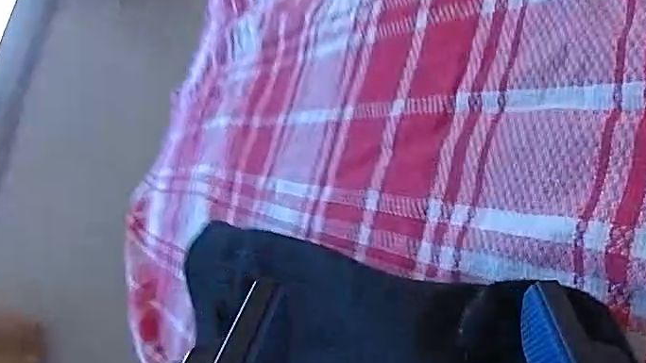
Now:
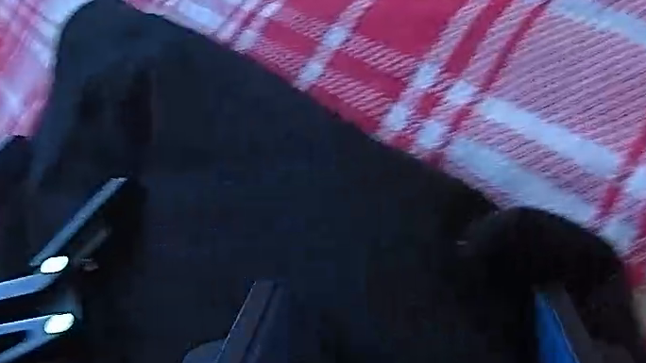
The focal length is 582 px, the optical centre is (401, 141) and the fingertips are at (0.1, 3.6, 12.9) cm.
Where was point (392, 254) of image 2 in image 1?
[419, 359]
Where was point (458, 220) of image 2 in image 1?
[457, 311]
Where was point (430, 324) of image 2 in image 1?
out of view
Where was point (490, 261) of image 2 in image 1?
[484, 330]
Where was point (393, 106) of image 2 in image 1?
[420, 243]
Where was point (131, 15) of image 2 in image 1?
[230, 232]
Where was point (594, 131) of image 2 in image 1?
[558, 205]
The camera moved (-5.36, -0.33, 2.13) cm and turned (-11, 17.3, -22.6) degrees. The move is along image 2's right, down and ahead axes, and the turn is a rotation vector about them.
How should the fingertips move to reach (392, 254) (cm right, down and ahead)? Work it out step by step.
Same point in image 1: (419, 359)
Lens distortion: small
Without the rotation = (419, 359) rotated by (11, -17.3, 22.6) degrees = (181, 205)
Parallax in x = 181 - 392 = -211 px
Pixels from centre = 181 - 401 = -220 px
Depth = (focal length * move right - pixels from centre * move ahead) / parallax = (582 * (-5.36) - (-220) * 2.13) / (-211) = (-3119.52 - (-468.6)) / (-211) = -2650.92 / (-211) = 12.6 cm
Right of the camera = (x - centre x) * depth / focal length = (392 - 401) * 12.6 / 582 = -0.2 cm
Down from the camera = (y - centre y) * depth / focal length = (254 - 141) * 12.6 / 582 = 2.4 cm
Offset = (right, down, depth) - fingertips = (-0.2, 2.4, 12.6) - (0.1, 3.6, 12.9) = (-0.3, -1.2, -0.3) cm
Between the fingers? maybe
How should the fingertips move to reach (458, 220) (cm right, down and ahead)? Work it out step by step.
Same point in image 1: (457, 311)
Lens distortion: small
Without the rotation = (457, 311) rotated by (11, -17.3, 22.6) degrees = (236, 174)
Parallax in x = 236 - 458 = -222 px
Pixels from centre = 236 - 401 = -165 px
Depth = (focal length * move right - pixels from centre * move ahead) / parallax = (582 * (-5.36) - (-165) * 2.13) / (-222) = (-3119.52 - (-351.45)) / (-222) = -2768.07 / (-222) = 12.5 cm
Right of the camera = (x - centre x) * depth / focal length = (458 - 401) * 12.5 / 582 = 1.2 cm
Down from the camera = (y - centre y) * depth / focal length = (220 - 141) * 12.5 / 582 = 1.7 cm
Offset = (right, down, depth) - fingertips = (1.2, 1.7, 12.5) - (0.1, 3.6, 12.9) = (1.1, -1.9, -0.4) cm
Between the fingers? no
